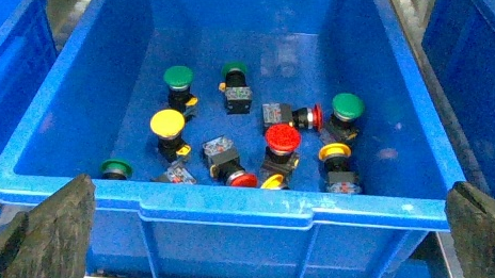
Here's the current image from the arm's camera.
1. Without any mirroring error, which side of the gripper does the yellow button at <168, 124> show up on in the camera image, right or left?
left
2. If a wiper moved rightward across the whole photo, which would it pass later, the red button at <282, 140> or the yellow button at <168, 124>?
the red button
